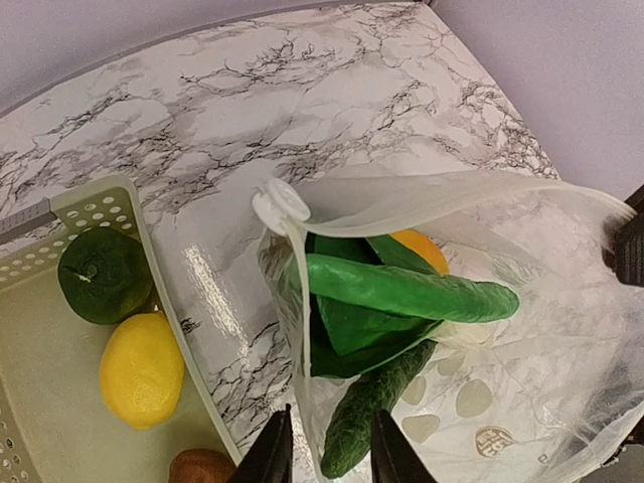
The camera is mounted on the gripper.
The gripper's remaining advance to be level with the bag at <530, 396> is 15.0 centimeters.
Measured along the approach axis, the fingertips are short of the dark green round vegetable at <104, 271> by 11.3 centimeters.
To bring the tool in line with the dark green round vegetable at <104, 271>, nudge it left.
The side-to-side move that centers the gripper on the bag at <530, 396> is 22.5 centimeters to the right.
